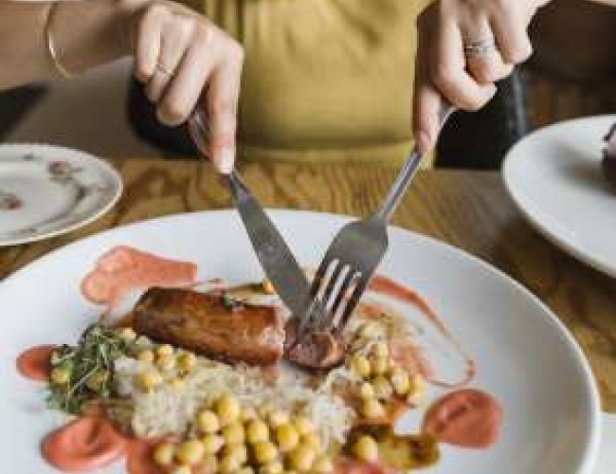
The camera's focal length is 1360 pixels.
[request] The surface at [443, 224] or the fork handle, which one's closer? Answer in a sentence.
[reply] The fork handle is closer.
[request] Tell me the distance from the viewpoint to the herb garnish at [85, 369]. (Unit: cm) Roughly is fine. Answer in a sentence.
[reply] Its depth is about 64cm.
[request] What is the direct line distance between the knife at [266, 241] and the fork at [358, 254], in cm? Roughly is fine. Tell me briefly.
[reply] Roughly 5cm in a straight line.
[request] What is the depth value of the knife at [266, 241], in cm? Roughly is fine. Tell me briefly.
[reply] About 72cm from the camera.
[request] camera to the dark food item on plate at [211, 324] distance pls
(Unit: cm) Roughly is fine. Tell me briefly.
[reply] Maybe 67cm.
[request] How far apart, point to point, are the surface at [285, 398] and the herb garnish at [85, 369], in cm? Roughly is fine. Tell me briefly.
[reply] Close to 10cm.
